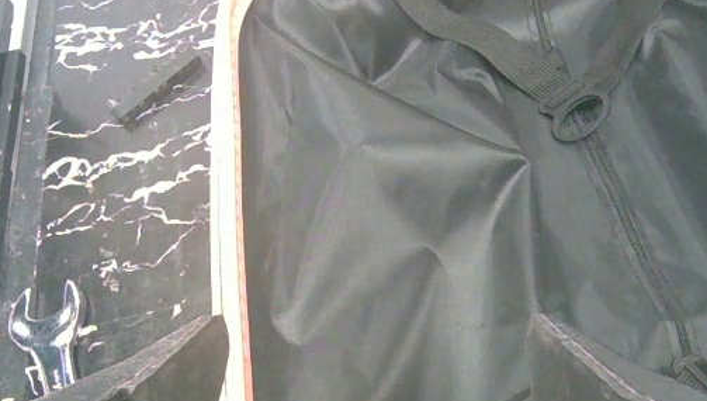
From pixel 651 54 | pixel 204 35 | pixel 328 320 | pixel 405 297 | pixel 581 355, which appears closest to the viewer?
pixel 581 355

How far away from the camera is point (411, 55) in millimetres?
414

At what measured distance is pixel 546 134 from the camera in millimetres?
385

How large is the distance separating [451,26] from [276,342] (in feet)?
0.848

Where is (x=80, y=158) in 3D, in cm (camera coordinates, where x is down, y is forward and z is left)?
(-3.0, 45.9, 19.9)

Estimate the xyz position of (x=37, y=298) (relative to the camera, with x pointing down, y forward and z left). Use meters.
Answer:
(0.064, 0.396, 0.203)

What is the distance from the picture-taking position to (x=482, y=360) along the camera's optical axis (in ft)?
0.957

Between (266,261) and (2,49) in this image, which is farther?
(2,49)

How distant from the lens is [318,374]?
252 millimetres

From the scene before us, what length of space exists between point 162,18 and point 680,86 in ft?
1.321

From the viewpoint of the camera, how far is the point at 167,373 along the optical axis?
10.8 cm

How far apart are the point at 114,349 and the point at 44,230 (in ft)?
0.379

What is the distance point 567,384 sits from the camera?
0.365 ft

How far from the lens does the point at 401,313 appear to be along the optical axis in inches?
11.28

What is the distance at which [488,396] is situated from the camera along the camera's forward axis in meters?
0.288

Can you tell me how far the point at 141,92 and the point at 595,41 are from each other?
32.9 cm

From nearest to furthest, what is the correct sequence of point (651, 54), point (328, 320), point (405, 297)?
point (328, 320)
point (405, 297)
point (651, 54)

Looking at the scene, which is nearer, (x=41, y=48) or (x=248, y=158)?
(x=248, y=158)

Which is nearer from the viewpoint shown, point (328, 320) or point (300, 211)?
point (328, 320)

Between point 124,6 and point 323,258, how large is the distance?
37.5cm

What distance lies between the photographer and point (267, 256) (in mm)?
278

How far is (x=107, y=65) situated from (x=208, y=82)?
0.096 meters

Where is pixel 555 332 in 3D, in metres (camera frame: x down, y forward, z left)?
(0.027, 0.121, -0.041)
